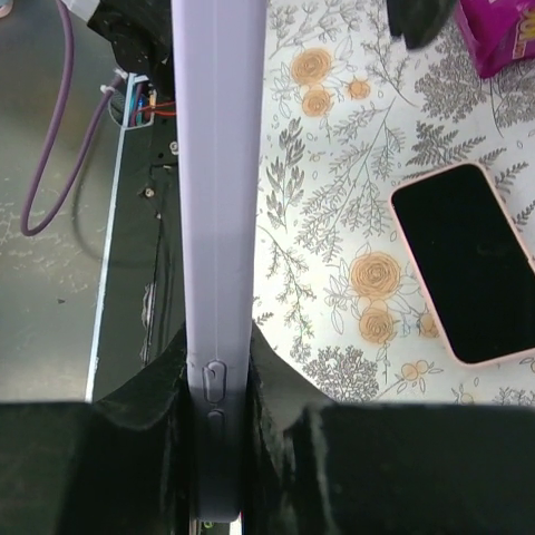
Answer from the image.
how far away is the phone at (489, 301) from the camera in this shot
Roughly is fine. ~31 centimetres
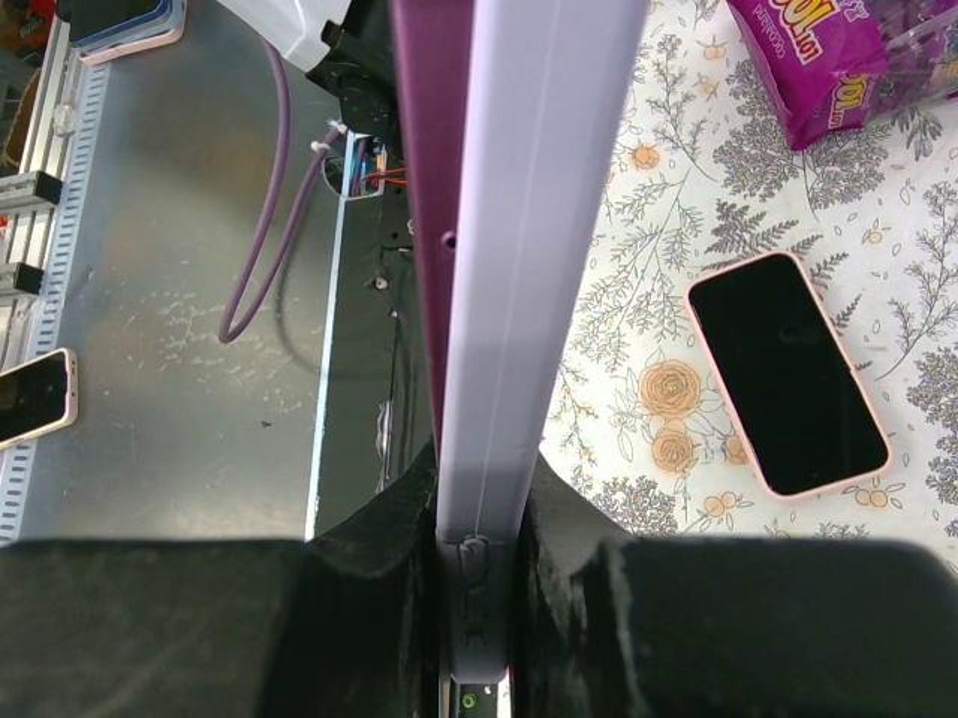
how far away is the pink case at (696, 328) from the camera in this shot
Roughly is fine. ~38 centimetres
